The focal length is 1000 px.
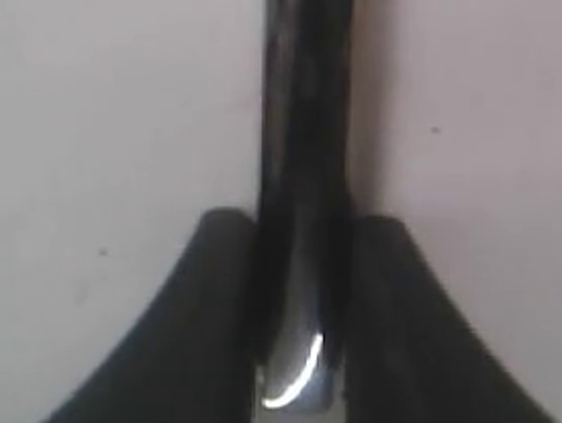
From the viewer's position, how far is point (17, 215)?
131 mm

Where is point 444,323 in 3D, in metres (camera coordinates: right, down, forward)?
(0.016, 0.011, 0.101)

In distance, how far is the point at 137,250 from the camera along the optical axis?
0.132 metres

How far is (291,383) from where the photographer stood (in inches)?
5.15

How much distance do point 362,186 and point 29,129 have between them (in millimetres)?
42

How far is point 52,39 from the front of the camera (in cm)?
12.0

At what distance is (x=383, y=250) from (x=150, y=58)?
0.036m

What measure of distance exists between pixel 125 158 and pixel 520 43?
0.165 feet

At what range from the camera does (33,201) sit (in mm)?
130

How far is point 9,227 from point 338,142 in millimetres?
44

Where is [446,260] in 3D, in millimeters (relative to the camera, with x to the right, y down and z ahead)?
(21, 6, 130)

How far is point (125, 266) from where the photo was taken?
13.3cm

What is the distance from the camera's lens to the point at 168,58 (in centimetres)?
12.0

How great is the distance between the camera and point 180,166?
127mm

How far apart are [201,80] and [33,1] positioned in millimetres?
22

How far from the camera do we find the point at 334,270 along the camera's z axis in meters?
0.126

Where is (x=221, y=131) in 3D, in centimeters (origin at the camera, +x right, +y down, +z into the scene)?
(-0.7, -1.0, 12.4)
